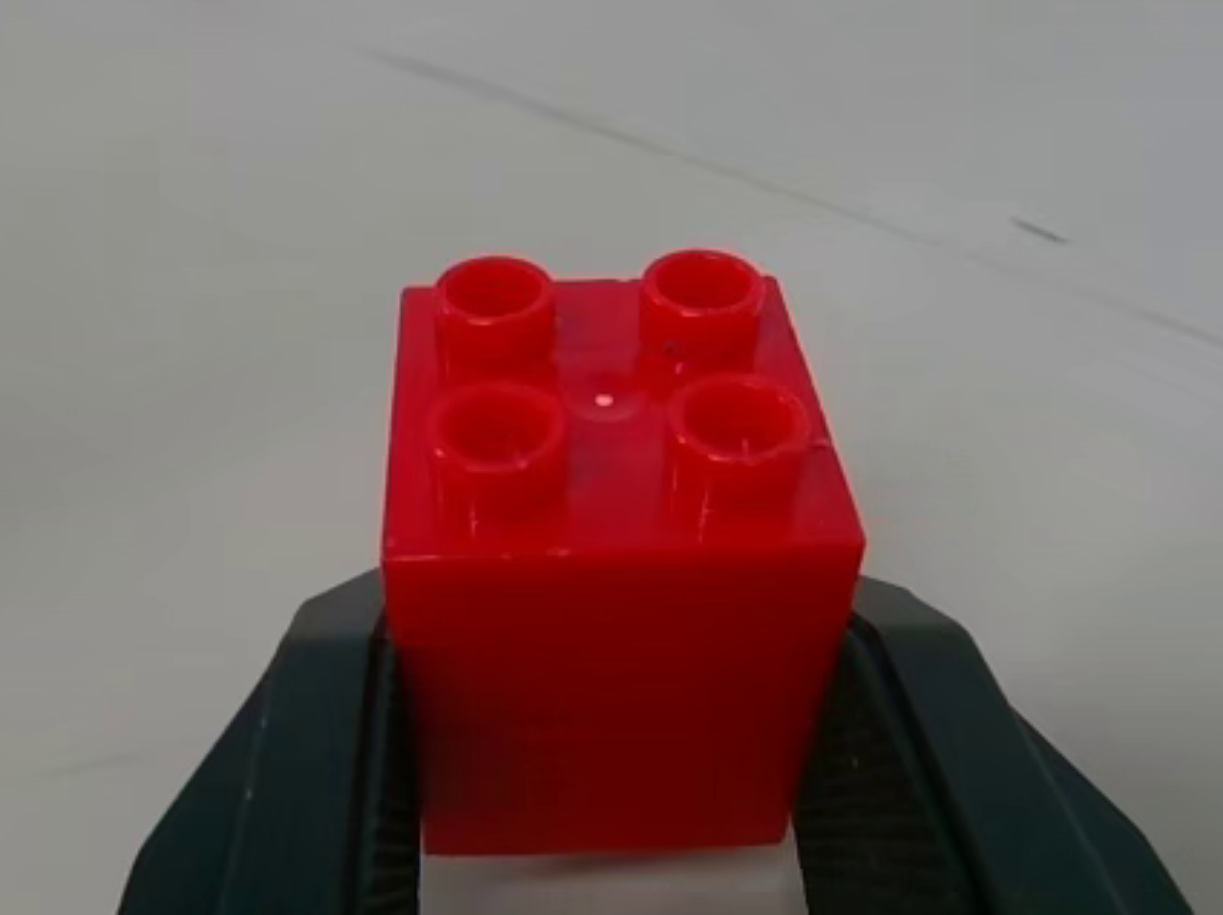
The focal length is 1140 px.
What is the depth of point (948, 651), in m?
0.072
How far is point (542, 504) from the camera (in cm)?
7.3
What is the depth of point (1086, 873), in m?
0.061
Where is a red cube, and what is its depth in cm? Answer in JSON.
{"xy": [625, 542], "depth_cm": 7.1}
